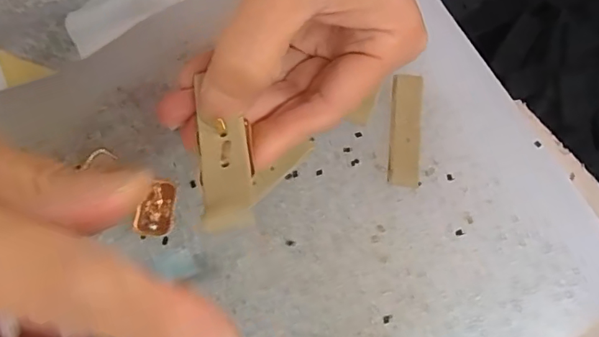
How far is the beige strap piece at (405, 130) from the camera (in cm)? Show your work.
Edge pixels: (407, 73), (403, 186)
True span ≈ 6.0 cm
Span in pixels = √((407 − 403)² + (186 − 73)²) = 113 px
Focal length ≈ 490 px
Depth = focal length × true span / span in pixels = 490 × 6.0 / 113 = 26.0 cm
